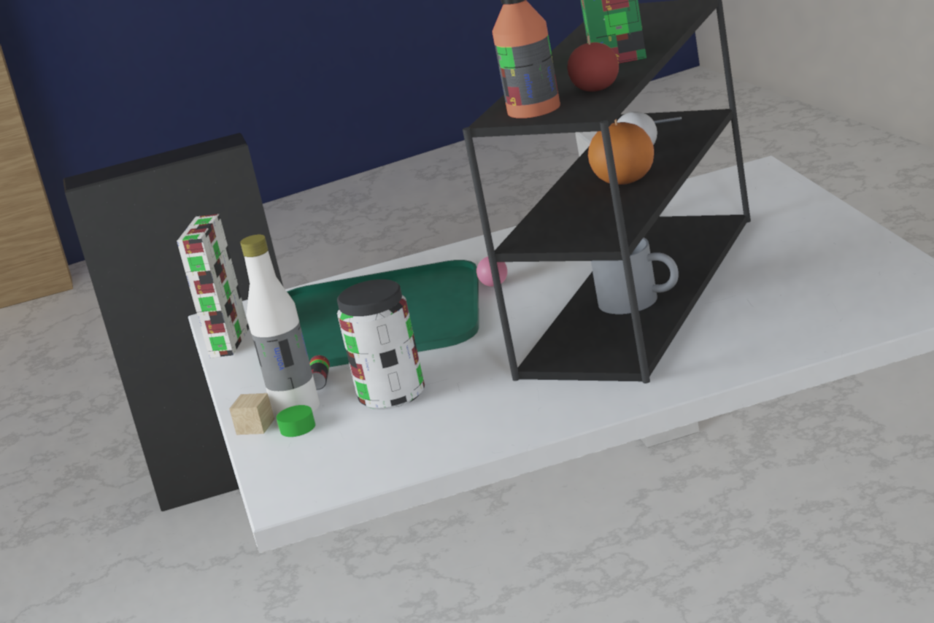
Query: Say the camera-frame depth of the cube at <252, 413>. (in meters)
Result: 2.1 metres.
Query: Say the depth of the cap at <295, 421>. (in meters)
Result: 2.1 metres.
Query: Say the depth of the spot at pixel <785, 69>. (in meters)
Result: 5.7 metres.
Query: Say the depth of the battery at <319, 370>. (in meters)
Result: 2.2 metres.
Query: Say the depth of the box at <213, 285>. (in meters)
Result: 2.3 metres.
